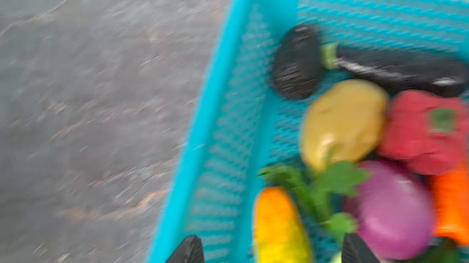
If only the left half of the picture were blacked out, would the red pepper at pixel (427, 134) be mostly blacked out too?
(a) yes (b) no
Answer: (b) no
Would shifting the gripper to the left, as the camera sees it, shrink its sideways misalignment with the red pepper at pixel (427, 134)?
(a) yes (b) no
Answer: (b) no
